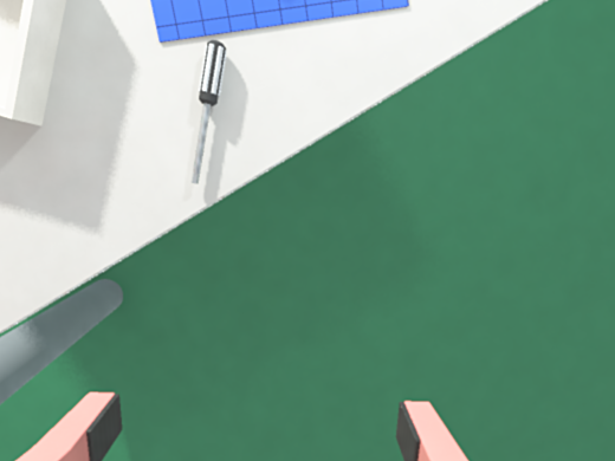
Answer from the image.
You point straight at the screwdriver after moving 73 mm to the left and 142 mm up.
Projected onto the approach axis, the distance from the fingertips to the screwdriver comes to 283 mm.
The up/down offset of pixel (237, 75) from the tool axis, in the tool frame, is 164 mm up.
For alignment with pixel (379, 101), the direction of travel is right.
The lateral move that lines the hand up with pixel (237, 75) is 48 mm to the left.
